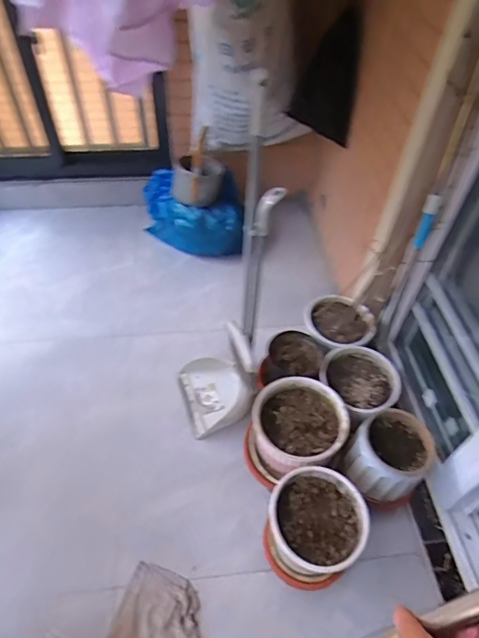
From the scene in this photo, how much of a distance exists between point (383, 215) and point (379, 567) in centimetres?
96.5

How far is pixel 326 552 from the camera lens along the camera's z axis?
96.0cm

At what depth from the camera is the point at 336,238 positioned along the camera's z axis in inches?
64.68

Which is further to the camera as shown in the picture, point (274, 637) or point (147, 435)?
point (147, 435)

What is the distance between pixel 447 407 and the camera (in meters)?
1.22

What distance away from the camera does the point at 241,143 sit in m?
1.54

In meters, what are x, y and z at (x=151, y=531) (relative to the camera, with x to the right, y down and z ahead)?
(-0.230, 0.556, 1.155)

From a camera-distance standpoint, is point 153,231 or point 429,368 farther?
point 153,231

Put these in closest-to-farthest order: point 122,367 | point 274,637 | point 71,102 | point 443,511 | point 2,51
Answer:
point 274,637 → point 443,511 → point 122,367 → point 2,51 → point 71,102

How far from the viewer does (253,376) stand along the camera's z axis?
1.22 m

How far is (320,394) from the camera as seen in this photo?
1.21m

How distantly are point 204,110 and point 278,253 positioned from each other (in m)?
0.56

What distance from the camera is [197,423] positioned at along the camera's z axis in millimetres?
1349

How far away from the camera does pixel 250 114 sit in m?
1.38

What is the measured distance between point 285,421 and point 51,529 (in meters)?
0.68

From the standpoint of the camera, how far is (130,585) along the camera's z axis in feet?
3.52

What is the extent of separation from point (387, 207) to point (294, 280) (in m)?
0.47

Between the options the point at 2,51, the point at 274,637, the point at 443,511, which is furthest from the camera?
the point at 2,51

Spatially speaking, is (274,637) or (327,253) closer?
(274,637)

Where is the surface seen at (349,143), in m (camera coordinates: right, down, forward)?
(0.354, -0.564, 1.416)

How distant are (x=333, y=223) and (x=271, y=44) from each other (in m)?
0.66

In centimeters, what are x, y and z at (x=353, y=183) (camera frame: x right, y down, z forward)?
(36.9, -44.0, 143.2)

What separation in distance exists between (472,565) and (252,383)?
2.364ft
